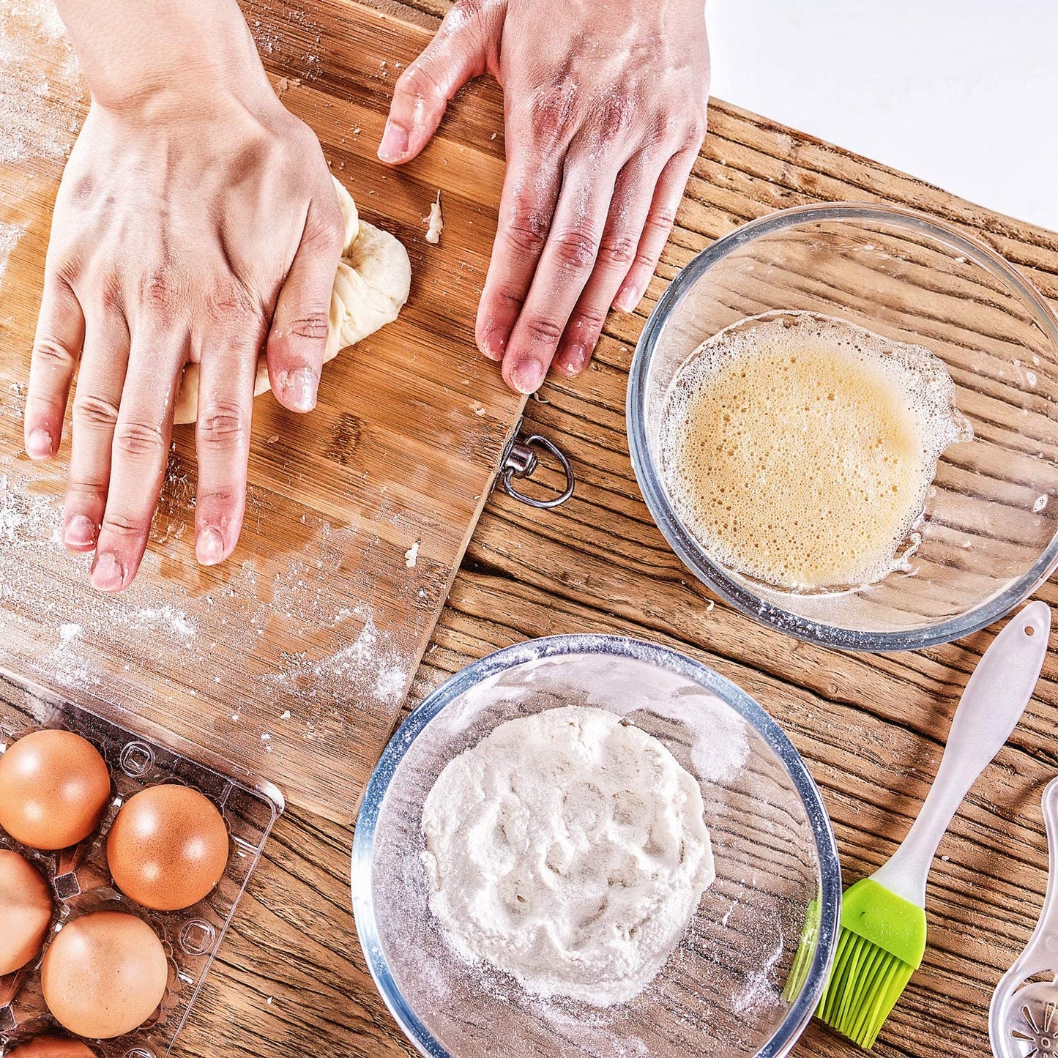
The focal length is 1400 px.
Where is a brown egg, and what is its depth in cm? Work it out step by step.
Location: (168, 848)
Endpoints: (144, 906), (190, 789)
Size in pixels = √((190 − 144)² + (906 − 789)²) = 126 px
Physical size ≈ 4.6 cm
Depth = focal length × physical size ÷ size in pixels = 1400 × 4.6 ÷ 126 = 51.1 cm
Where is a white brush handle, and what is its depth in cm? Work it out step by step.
Location: (971, 742)
Endpoints: (898, 894), (1041, 602)
Size in pixels = √((1041 − 898)² + (894 − 602)²) = 325 px
Physical size ≈ 11.9 cm
Depth = focal length × physical size ÷ size in pixels = 1400 × 11.9 ÷ 325 = 51.3 cm
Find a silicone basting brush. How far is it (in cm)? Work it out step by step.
Location: (905, 875)
Endpoints: (838, 1031), (1038, 602)
Size in pixels = √((1038 − 838)² + (1031 − 602)²) = 473 px
Physical size ≈ 17.3 cm
Depth = focal length × physical size ÷ size in pixels = 1400 × 17.3 ÷ 473 = 51.2 cm
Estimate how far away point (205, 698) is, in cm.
52.9
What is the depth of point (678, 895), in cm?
49.7
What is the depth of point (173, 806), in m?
0.514
